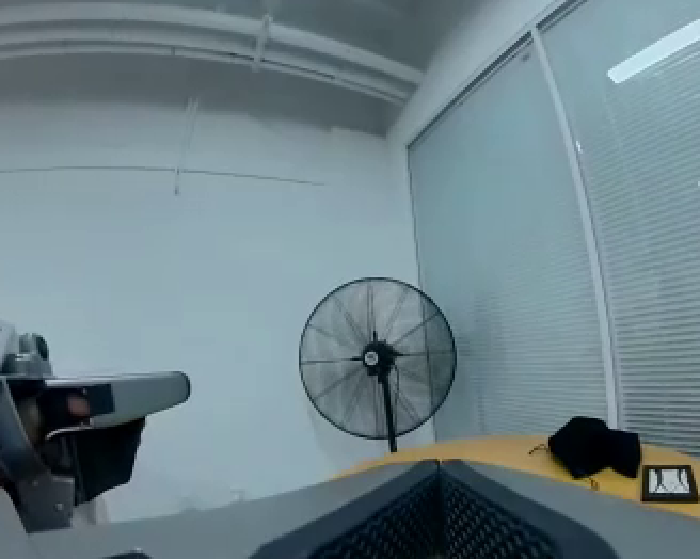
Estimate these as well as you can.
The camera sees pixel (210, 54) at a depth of 1.45m.
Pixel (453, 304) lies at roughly 1.51m from the camera.
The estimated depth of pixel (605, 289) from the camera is 0.78m.
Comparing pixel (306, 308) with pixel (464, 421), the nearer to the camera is pixel (464, 421).
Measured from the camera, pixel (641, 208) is 0.67m away.
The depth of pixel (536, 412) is 1.01m.
